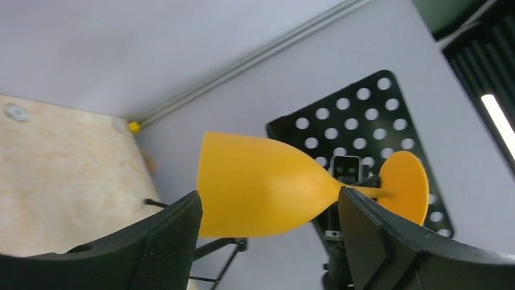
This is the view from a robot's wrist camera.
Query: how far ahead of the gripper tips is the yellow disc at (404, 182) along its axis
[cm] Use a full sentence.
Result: Depth-wise, along the approach, the yellow disc at (404, 182) lies in front of the fingers by 5 centimeters.
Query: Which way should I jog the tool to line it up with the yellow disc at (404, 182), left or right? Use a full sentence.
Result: Compared with the jaws, the yellow disc at (404, 182) is off to the right.
